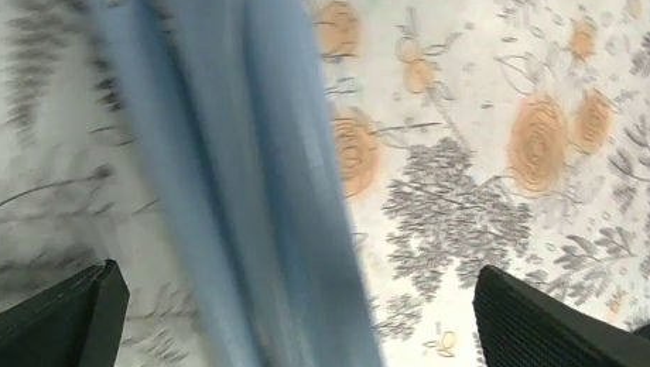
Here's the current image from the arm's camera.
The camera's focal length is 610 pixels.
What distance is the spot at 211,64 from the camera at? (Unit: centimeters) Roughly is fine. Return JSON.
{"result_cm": 12}
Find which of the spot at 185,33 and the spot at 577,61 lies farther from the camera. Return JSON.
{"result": "spot at 577,61"}
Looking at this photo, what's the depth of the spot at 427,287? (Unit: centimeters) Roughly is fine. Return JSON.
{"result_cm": 23}
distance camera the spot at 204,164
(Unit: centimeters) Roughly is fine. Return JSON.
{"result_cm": 15}
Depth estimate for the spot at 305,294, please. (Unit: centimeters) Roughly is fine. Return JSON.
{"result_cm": 14}
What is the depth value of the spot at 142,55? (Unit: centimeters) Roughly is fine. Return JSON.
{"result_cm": 14}
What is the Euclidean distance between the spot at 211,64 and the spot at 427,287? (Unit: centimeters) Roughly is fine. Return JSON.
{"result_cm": 14}
